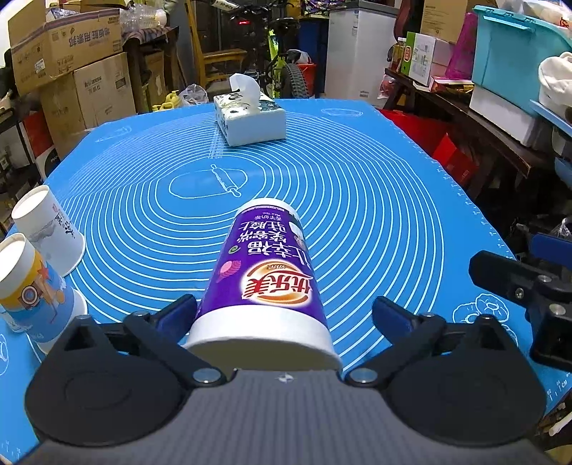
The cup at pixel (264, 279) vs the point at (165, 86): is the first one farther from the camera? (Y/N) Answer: N
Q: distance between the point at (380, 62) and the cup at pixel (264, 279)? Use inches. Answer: Best guess: 59.6 inches.
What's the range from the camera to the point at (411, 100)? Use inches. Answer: Somewhere near 43.0 inches.
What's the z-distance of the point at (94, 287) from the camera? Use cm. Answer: I'd say 19.5 centimeters.
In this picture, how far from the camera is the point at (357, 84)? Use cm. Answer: Close to 130.4 centimeters.
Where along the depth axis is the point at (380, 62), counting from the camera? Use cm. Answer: Roughly 117.3 centimeters from the viewpoint.
